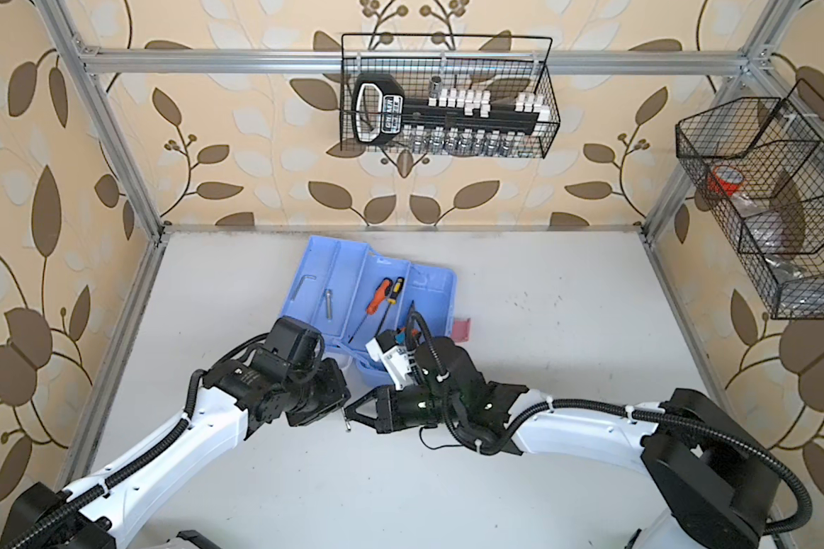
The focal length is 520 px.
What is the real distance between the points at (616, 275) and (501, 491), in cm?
57.5
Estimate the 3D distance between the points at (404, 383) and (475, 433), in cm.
14.5
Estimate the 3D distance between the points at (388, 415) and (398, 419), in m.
0.03
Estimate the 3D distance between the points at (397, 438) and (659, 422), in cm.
36.0
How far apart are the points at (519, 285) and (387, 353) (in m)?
0.48
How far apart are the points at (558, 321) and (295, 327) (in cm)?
64.3
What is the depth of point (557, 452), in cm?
59.1
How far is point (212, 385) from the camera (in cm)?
57.5
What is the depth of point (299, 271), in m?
1.00
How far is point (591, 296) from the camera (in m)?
1.10
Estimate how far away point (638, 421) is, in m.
0.50
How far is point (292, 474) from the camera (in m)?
0.87
